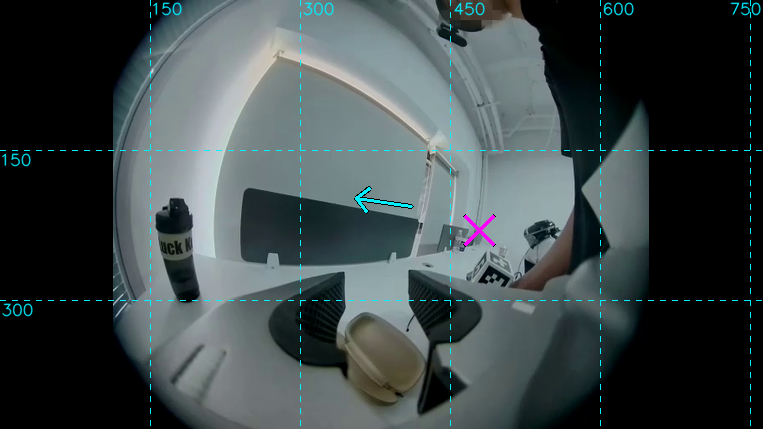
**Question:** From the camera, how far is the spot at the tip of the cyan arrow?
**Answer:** 70.2 cm.

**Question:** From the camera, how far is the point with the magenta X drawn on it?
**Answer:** 241.3 cm.

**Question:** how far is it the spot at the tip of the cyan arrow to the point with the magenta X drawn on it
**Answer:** 296.9 cm.

